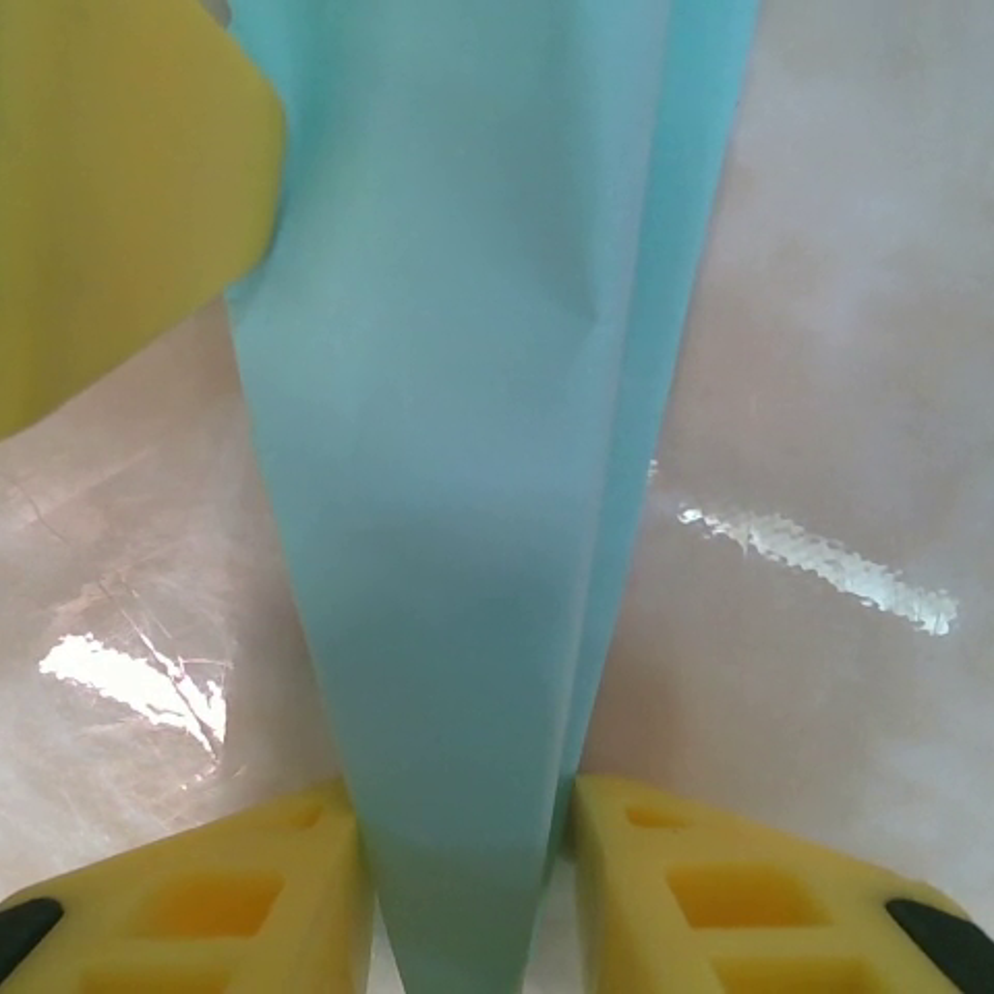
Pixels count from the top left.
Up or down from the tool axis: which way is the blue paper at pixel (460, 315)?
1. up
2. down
1.
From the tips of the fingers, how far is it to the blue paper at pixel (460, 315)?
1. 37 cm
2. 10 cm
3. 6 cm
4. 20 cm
3.
